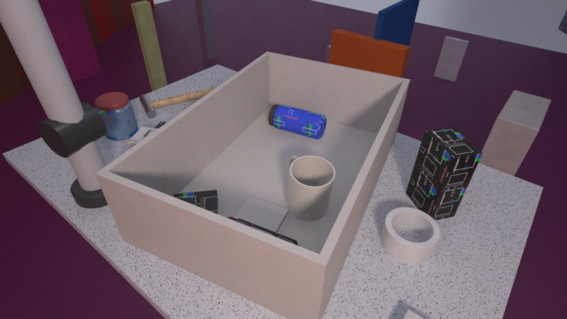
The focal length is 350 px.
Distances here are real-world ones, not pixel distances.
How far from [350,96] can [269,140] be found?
0.247 meters

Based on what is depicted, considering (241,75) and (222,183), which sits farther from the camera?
(241,75)

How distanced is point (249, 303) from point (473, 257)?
421mm

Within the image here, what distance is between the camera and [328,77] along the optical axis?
945 mm

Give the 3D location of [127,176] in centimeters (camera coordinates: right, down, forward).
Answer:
(-27.6, 3.1, 62.1)

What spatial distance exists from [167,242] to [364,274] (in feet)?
1.146

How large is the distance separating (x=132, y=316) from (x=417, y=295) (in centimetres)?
128.4

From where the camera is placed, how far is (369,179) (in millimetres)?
639

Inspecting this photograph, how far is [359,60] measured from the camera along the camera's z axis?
2.383 m

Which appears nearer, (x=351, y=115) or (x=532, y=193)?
(x=532, y=193)

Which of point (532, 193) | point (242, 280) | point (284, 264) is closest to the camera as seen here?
point (284, 264)

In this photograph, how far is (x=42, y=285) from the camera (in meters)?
1.562

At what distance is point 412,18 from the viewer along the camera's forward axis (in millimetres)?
2595

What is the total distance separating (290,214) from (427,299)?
11.59 inches

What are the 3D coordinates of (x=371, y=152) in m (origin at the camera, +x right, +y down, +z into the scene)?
(0.157, -0.013, 0.627)

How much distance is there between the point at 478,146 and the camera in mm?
2443

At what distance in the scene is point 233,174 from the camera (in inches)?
32.70

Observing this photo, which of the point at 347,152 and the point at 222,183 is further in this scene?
the point at 347,152

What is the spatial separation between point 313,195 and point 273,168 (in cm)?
21.4

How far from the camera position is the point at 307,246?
0.667 meters

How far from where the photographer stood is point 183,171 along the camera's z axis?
0.769 meters

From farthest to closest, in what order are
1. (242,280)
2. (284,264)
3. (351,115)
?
(351,115)
(242,280)
(284,264)

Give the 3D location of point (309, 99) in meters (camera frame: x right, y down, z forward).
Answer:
(0.076, -0.174, 1.009)
